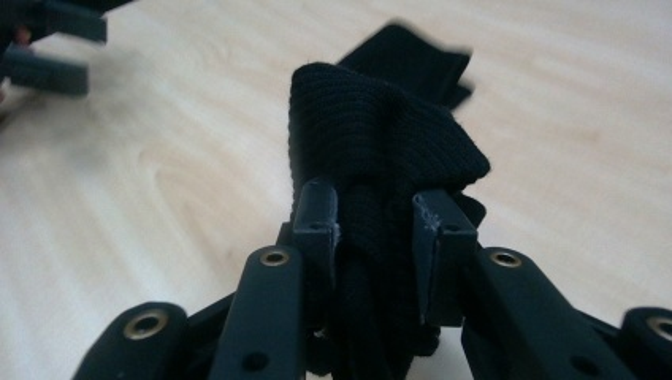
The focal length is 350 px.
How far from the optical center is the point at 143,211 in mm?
224

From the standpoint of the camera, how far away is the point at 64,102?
302 millimetres

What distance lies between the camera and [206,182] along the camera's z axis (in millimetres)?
236

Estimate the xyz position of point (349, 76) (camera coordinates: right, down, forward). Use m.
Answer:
(0.004, -0.033, 0.100)

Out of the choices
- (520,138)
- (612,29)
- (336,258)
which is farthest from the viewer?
(612,29)

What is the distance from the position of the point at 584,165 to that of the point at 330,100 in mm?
210

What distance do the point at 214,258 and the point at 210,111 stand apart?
0.448 feet

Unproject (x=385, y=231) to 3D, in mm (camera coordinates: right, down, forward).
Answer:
(13, 11, 89)

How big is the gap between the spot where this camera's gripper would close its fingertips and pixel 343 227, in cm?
2.6

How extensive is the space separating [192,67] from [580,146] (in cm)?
32.8

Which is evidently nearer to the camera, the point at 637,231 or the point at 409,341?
the point at 409,341

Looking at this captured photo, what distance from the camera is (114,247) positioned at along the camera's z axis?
209 mm

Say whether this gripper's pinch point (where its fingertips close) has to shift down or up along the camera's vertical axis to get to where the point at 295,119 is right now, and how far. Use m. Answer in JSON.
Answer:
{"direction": "up", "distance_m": 0.029}

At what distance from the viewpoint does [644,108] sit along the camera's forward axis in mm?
254

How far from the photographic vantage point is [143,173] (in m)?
0.24

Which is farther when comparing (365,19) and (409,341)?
(365,19)

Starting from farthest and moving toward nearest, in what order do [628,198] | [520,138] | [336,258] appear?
[520,138], [628,198], [336,258]

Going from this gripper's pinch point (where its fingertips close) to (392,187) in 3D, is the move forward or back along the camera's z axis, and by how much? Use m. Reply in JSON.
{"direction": "back", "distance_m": 0.018}

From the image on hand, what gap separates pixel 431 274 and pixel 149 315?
0.06 m

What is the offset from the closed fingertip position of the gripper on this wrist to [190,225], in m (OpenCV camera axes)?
(-0.099, 0.016, 0.103)

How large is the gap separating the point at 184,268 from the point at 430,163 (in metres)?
0.16

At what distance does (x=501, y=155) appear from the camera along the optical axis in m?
0.23

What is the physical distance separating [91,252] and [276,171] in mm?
123

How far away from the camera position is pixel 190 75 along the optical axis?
1.037ft

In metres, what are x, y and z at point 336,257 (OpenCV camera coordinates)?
(0.000, 0.016, 0.082)

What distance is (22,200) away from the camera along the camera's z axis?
23.5 cm

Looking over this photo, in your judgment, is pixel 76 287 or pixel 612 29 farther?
pixel 612 29
